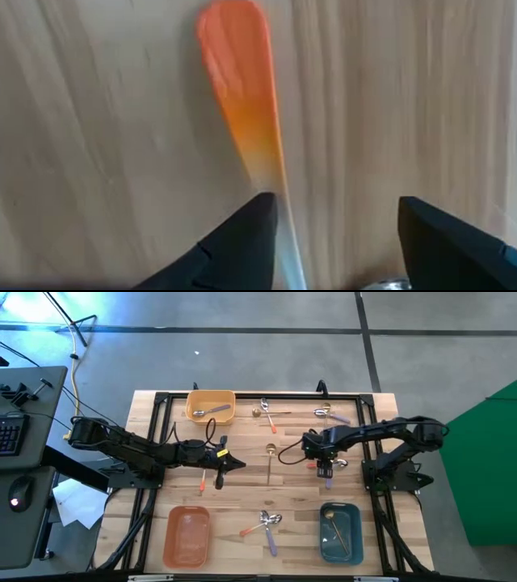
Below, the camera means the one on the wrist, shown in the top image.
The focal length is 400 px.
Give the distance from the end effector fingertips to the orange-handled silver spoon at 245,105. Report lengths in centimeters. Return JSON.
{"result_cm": 3.9}
